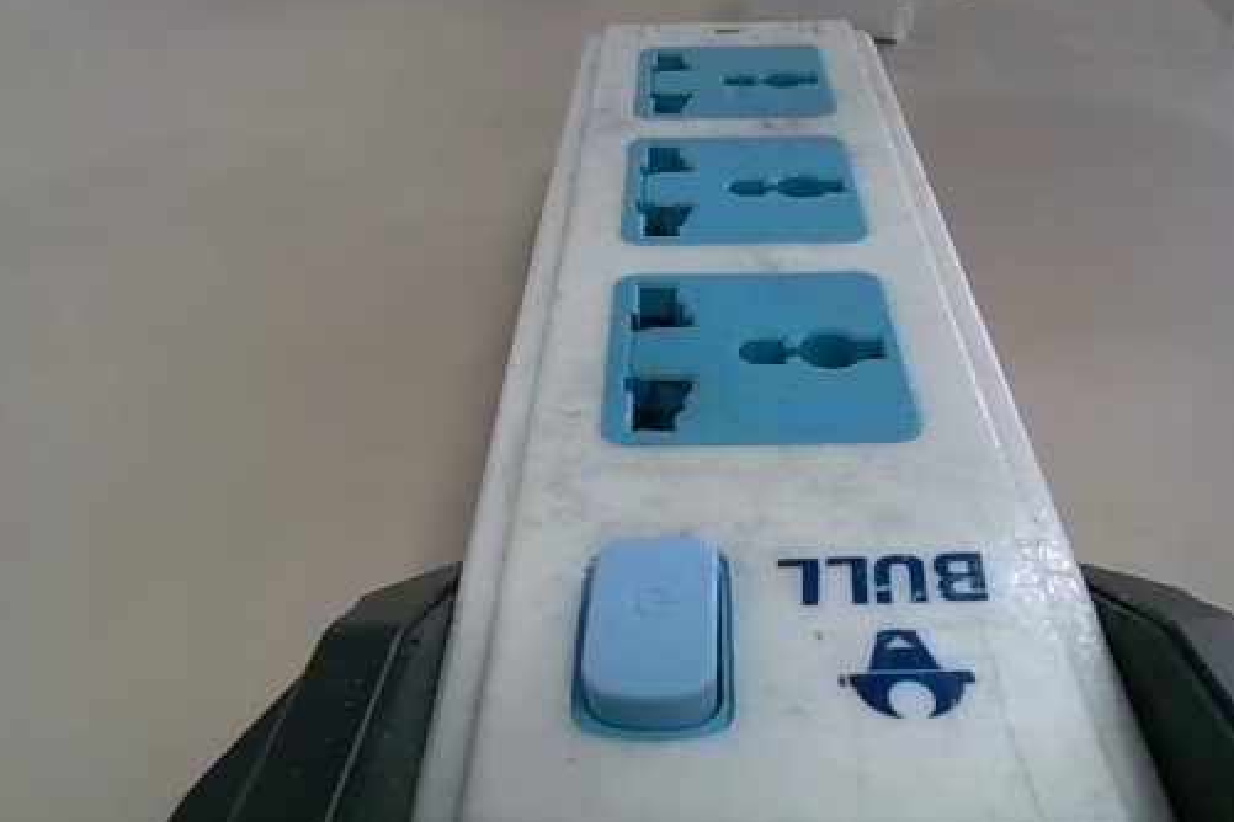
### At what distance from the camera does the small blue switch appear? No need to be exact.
0.08 m.

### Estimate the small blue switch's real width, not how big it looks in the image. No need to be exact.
0.01 m.

